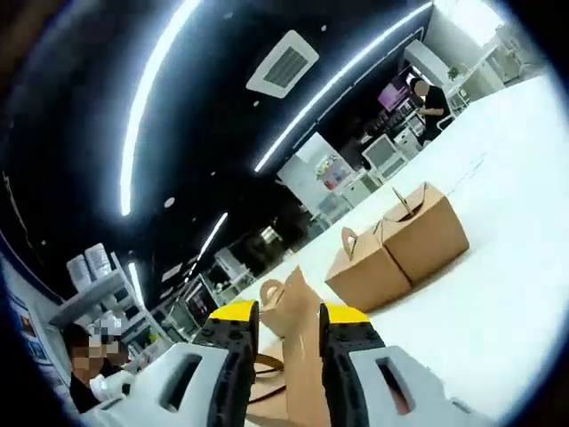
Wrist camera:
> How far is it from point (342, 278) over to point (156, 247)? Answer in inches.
176.7
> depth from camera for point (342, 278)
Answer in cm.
23.2
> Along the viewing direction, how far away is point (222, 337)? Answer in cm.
6.3
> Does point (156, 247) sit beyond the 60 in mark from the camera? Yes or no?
Yes
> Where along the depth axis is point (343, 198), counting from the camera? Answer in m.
3.229
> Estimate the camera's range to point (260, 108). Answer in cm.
249.5
